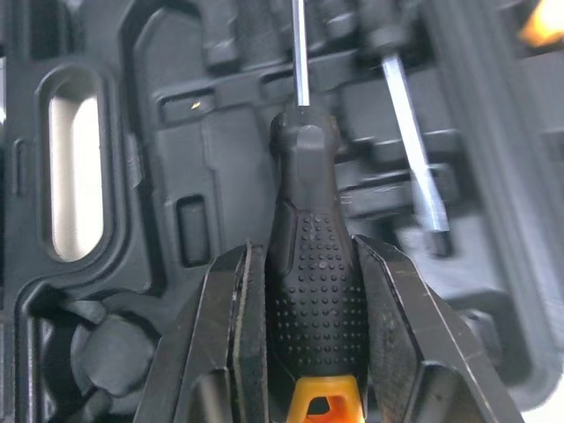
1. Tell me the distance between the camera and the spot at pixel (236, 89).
Somewhere near 14.4 cm.
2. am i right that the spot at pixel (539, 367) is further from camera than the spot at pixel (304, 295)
yes
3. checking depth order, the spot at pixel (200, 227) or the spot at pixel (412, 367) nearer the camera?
Should be the spot at pixel (412, 367).
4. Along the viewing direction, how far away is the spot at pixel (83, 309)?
Somewhere near 13.3 cm.
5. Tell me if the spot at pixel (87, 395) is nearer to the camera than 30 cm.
yes
